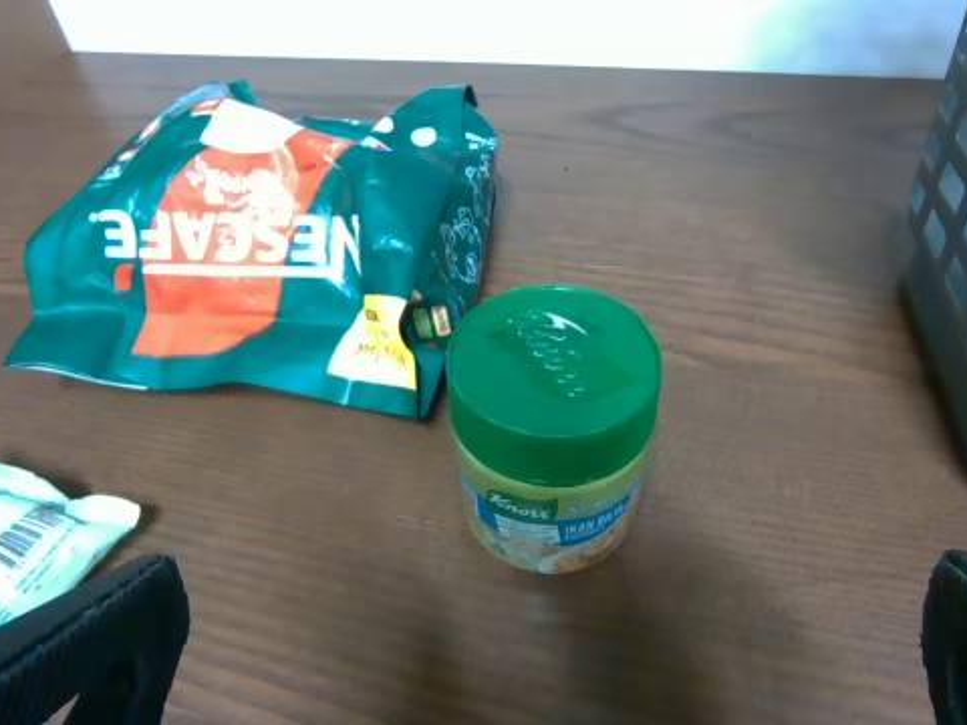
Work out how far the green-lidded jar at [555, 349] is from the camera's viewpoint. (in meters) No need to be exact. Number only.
0.20
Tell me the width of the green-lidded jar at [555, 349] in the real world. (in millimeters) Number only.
60
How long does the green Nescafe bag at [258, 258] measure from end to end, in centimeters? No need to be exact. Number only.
20
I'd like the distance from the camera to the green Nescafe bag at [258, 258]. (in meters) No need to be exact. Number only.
0.29
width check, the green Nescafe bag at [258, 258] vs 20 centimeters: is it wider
no
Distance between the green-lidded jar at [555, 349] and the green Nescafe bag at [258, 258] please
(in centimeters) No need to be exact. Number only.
16
